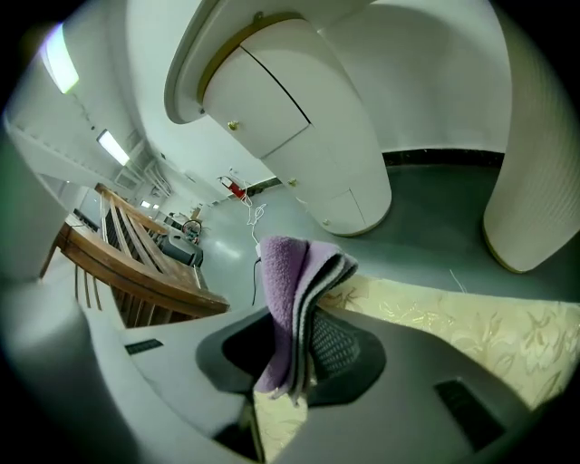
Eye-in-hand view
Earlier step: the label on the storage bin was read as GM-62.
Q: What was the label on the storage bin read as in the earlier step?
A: The storage bin's label was read as GM-62.
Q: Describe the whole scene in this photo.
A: A wide-angle view shows a gripper holding a folded purple and grey fabric in a room with white walls and a grey-green floor. A white cabinet with small gold-coloured knobs stands ahead, and a cream patterned cloth surface lies below. On the left there is a brown wooden structure with slats, and bright lights are on overhead.
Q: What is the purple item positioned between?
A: The purple folded fabric is between the dark jaws of the gripper.
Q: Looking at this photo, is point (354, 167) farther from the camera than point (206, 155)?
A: No
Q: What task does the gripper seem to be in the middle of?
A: Holding or moving folded fabric
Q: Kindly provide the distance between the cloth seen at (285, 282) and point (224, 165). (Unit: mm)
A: 1899
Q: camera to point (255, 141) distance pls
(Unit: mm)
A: 297
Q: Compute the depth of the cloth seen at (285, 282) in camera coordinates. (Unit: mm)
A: 87
